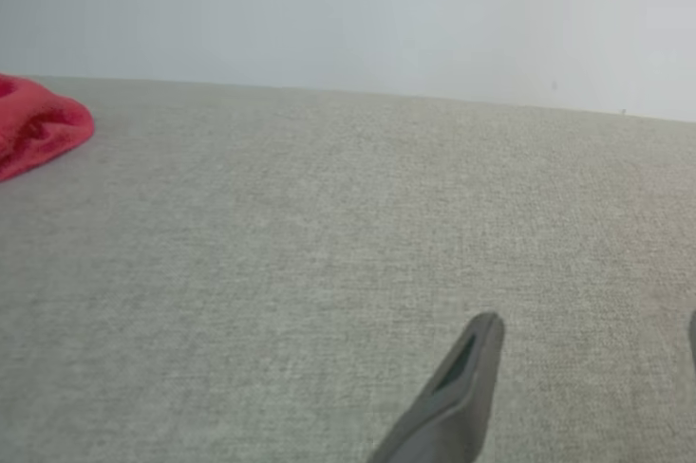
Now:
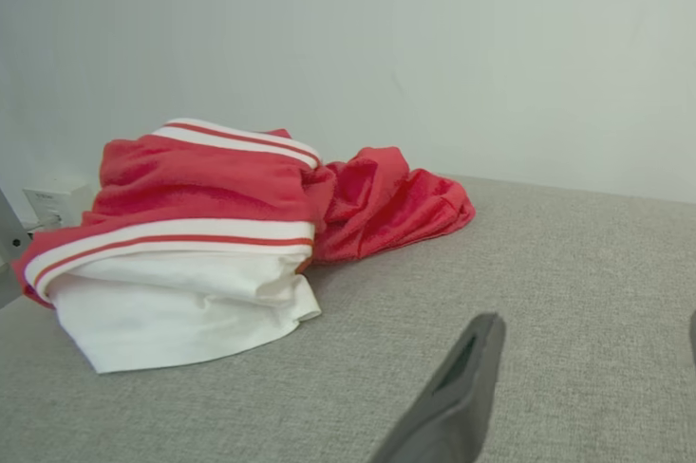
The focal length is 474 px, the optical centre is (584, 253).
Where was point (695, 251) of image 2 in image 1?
[473, 174]
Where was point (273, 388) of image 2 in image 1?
out of view
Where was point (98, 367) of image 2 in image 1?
out of view
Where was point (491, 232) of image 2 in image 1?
[94, 168]
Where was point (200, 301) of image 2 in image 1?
out of view
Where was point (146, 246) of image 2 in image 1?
out of view
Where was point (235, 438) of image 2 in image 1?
out of view
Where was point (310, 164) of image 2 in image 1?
out of view
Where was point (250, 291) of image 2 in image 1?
out of view
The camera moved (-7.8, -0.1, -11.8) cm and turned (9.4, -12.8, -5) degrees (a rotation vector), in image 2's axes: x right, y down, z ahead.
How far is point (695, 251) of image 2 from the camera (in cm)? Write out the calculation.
Match in image 1: (473, 174)
Lens distortion: small
Corrected for the turn = (473, 174) rotated by (-9.4, 12.8, 5) degrees = (585, 249)
Parallax in x = 585 − 695 = -110 px
Pixels from centre = 585 − 584 = 1 px
Depth = (focal length × move right − pixels from centre × move ahead) / parallax = (474 × (-7.8) − 1 × (-11.8)) / (-110) = (-3697.2 − (-11.8)) / (-110) = -3685.4 / (-110) = 33.5 cm
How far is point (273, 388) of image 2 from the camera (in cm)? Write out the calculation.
Match in image 1: out of view, so can't triangulate
Depth by eye ≈ 20.5 cm
